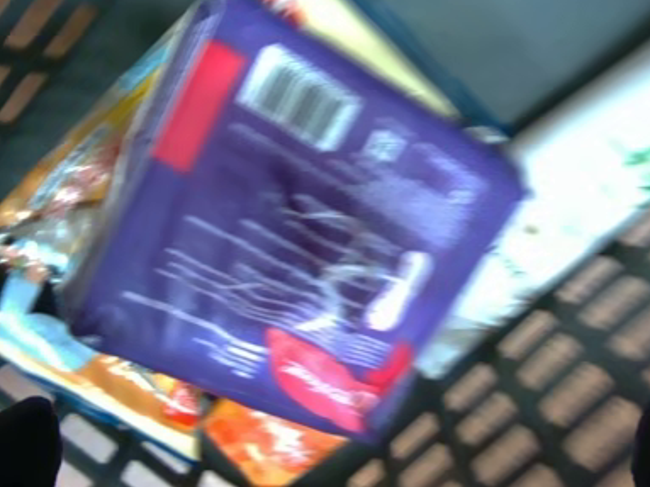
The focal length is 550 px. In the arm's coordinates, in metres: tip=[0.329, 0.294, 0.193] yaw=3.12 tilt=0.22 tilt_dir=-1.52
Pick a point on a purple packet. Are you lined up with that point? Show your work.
Purple packet: at (314, 206)
Spot straight below the gripper: (339, 271)
Gap right in the image ~ -0.008 m
Gap up in the image ~ 0.022 m
Image right, in the arm's axes = (cos(yaw), sin(yaw)) = (cos(3.12), sin(3.12)) = (-1.000, 0.022)
Image up, in the arm's axes = (-sin(yaw), cos(yaw)) = (-0.022, -1.000)
Move = gap right * image right + gap up * image up = -0.008 * (-1.000, 0.022) + 0.022 * (-0.022, -1.000) = (0.008, -0.022) m
Goal = tip + move = (0.329, 0.294) + (0.008, -0.022) = (0.337, 0.272) m
Length of the move = sqrt(0.008**2 + (-0.022)**2) = 0.023 m
Lined up (within 0.02 m)? 0.023 >= 0.02, so no
